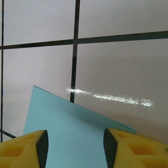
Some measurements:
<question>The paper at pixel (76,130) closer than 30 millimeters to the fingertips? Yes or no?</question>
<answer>Yes.</answer>
